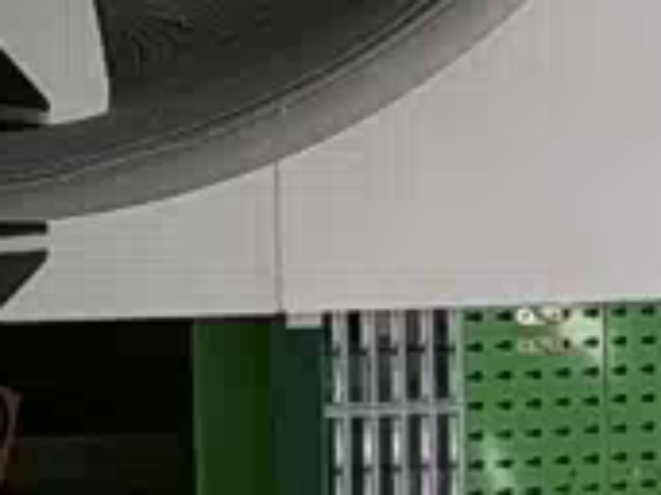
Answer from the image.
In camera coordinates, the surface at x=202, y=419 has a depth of 61 centimeters.
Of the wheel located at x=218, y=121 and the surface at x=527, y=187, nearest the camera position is the wheel located at x=218, y=121.
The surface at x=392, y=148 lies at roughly 47 centimeters from the camera.
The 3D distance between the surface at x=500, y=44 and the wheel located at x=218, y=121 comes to 38 centimeters.
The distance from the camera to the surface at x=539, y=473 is 137 centimeters.
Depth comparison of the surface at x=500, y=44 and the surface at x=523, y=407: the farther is the surface at x=523, y=407.
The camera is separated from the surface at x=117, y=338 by 136 centimeters.
